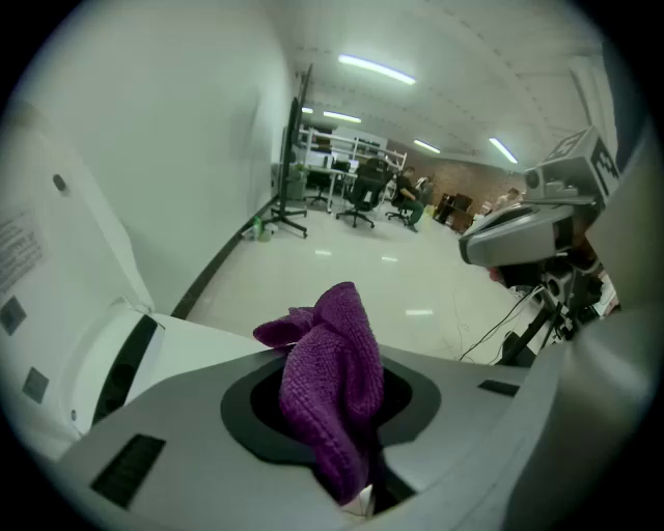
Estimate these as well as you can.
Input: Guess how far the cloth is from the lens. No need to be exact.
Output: roughly 6 centimeters
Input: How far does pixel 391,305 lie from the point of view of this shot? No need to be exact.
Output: roughly 118 centimeters
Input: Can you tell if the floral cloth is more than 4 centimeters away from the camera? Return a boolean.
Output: I'd need a view that shows the floral cloth, and this one doesn't.
